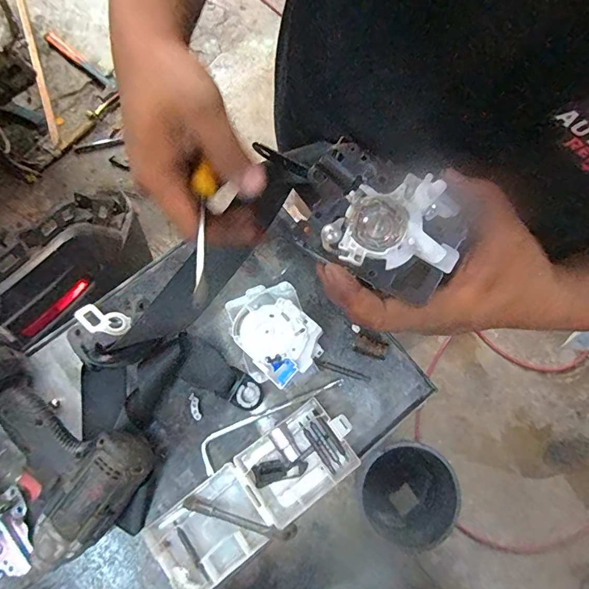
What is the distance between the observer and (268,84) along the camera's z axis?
1.566 metres

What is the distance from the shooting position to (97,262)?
3.493 ft

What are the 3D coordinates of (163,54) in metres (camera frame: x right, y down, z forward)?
(-0.085, -0.156, 0.268)

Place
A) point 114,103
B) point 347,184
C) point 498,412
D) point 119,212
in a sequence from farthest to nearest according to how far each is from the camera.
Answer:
1. point 114,103
2. point 498,412
3. point 119,212
4. point 347,184

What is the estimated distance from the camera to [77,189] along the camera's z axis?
4.881 ft

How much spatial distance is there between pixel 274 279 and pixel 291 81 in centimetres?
21.6

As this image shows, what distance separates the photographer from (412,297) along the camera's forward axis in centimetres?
26.3

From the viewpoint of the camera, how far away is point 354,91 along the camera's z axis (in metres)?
0.389

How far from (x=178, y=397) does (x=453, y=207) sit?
361mm

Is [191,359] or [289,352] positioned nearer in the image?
[289,352]

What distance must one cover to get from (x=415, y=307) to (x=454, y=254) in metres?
0.043

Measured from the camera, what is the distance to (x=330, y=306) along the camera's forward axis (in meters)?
0.498

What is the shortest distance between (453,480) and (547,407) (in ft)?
1.360

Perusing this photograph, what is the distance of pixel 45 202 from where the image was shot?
1471mm

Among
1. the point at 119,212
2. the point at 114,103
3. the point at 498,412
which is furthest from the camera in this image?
the point at 114,103

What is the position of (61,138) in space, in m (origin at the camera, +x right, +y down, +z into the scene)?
(-0.833, -0.559, 1.507)

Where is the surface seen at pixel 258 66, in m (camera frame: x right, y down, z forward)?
(-0.139, -0.882, 1.583)

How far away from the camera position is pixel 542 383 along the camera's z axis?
50.74 inches

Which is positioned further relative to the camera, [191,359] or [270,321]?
[191,359]

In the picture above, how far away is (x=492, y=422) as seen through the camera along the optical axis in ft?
4.334

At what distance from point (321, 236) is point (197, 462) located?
0.318m

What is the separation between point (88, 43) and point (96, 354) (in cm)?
164.0
